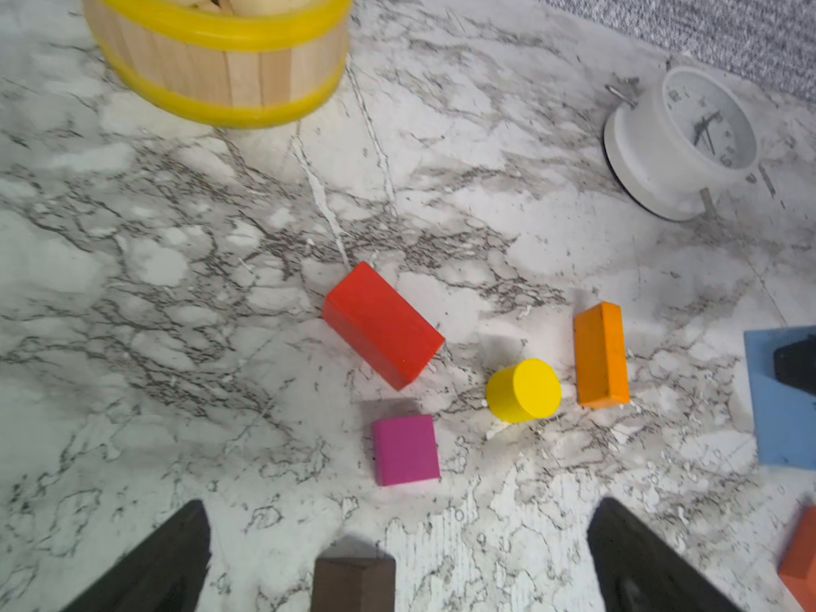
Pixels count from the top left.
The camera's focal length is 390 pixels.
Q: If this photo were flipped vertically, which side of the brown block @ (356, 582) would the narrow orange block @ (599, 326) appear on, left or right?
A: Right
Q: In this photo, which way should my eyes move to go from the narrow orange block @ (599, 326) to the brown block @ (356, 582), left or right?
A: Left
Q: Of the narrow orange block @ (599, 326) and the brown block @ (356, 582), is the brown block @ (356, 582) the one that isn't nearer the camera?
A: No
